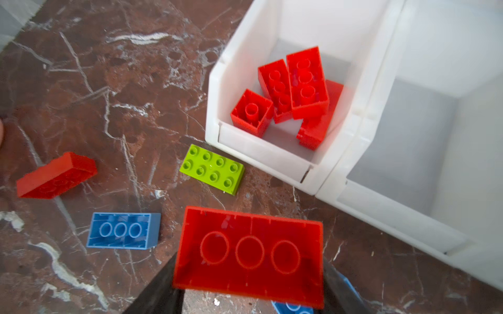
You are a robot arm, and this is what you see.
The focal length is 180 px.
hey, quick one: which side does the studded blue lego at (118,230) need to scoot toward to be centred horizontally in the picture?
Right
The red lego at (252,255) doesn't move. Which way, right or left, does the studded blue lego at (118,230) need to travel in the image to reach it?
Right
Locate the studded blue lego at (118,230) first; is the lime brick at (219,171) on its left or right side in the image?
Right
